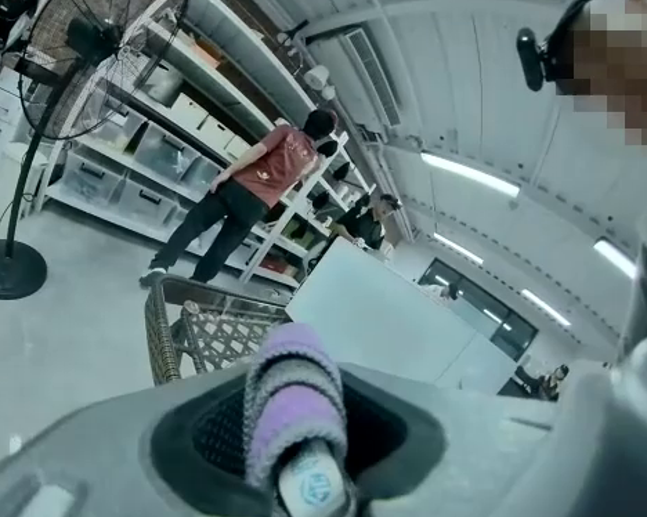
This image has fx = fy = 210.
**Question:** How big is the depth gap between point column 307, row 203 and point column 223, row 235 in feet?
**Answer:** 3.1 ft

**Question:** How far off is point column 311, row 183 from whoever took this picture in feet?
**Answer:** 6.9 ft

**Question:** distance camera point column 154, row 177
Report lengths in feet.
**Answer:** 3.6 ft

**Question:** How far away does point column 389, row 176 sit from the point where this was shot in feet?
**Answer:** 11.2 ft

**Question:** the depth at point column 400, row 179 in feet?
**Answer:** 13.4 ft

